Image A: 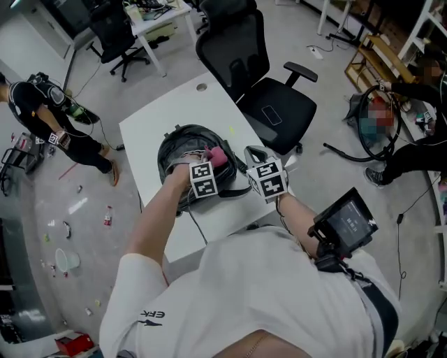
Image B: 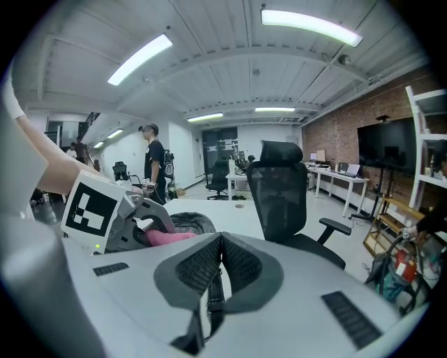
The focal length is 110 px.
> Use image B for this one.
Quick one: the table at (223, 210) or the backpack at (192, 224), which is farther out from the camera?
the table
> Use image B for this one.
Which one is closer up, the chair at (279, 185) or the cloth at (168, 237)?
the cloth
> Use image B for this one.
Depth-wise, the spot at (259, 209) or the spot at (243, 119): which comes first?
the spot at (259, 209)
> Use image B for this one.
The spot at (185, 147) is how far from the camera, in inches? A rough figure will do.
147 inches
